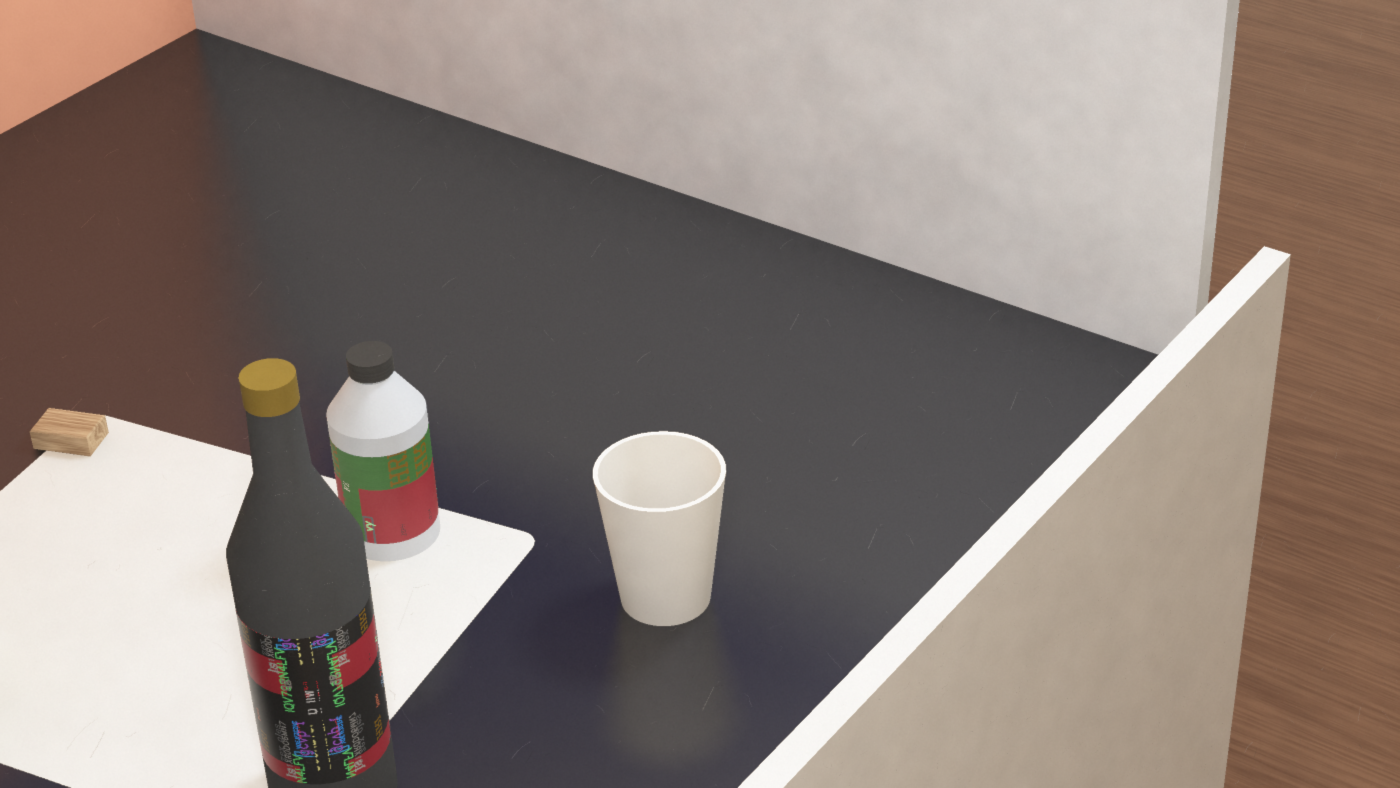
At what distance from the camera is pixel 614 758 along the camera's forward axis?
1.49m

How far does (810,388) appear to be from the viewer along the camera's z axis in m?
1.80

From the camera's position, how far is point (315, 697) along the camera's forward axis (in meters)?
1.38

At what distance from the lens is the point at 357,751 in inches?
55.71

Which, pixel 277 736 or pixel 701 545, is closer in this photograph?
pixel 277 736

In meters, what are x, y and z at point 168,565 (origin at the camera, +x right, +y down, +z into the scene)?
(-0.356, 0.115, 1.651)

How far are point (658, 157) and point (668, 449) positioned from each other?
1.636 ft

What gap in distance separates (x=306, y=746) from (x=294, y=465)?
18.2cm

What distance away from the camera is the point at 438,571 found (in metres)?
1.64

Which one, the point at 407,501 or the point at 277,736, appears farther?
the point at 407,501

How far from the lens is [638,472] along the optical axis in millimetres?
1591

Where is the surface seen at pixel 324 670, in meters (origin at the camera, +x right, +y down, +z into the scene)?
(-0.209, 0.154, 1.372)

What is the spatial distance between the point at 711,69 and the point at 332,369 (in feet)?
1.26

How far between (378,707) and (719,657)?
24.2 centimetres

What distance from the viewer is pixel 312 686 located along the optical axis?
54.16 inches

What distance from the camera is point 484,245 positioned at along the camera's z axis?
6.477ft

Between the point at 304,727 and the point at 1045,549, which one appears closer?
the point at 304,727
